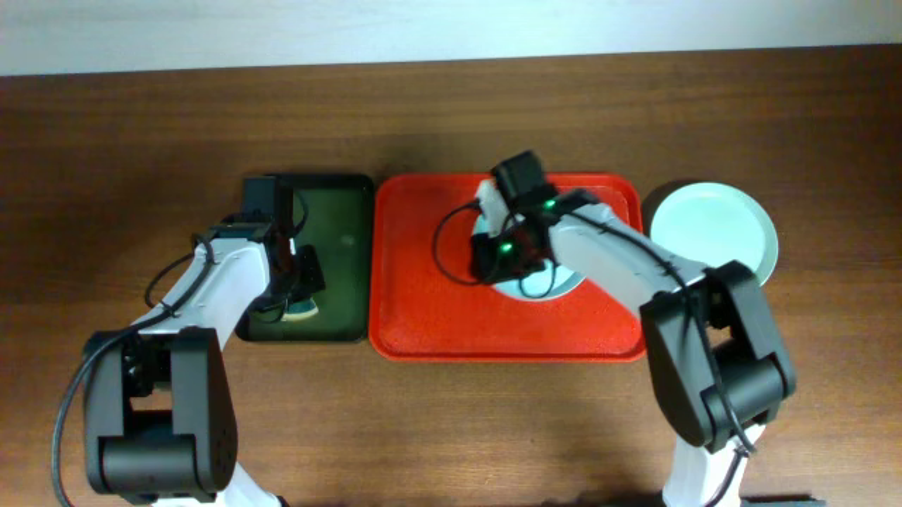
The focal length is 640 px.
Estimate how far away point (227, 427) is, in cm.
49.7
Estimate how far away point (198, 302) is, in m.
0.528
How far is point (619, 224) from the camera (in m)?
0.620
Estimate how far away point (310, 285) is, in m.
0.840
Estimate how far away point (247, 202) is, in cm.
73.6
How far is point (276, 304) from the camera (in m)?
0.836
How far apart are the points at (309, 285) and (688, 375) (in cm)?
51.0
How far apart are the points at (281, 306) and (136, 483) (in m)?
0.391
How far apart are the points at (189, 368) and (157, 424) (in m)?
0.054
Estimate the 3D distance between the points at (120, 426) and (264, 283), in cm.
21.4
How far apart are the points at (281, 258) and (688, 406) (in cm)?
42.5
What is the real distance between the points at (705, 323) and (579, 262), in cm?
14.2
